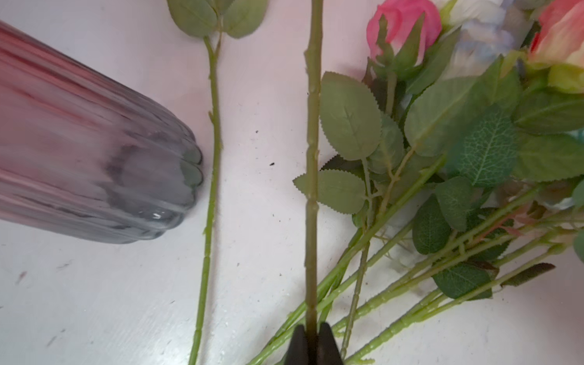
From the camera's point of view, is the spot at (184, 319) more than 10 cm away?
Yes
Estimate depth: the spot at (427, 251). [centimetres]
18.5 cm
Compared to the spot at (130, 120), how much farther from the lens is the spot at (392, 30), in centimetres?
4.5 cm
